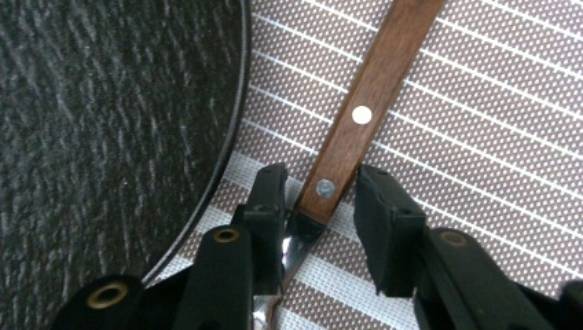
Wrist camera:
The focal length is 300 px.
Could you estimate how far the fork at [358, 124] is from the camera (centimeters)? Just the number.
10.2

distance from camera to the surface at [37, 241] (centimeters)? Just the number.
10.6

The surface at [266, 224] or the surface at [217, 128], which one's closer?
surface at [266, 224]

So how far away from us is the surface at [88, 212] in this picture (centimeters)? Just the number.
10.5

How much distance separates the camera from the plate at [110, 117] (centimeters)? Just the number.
10.7

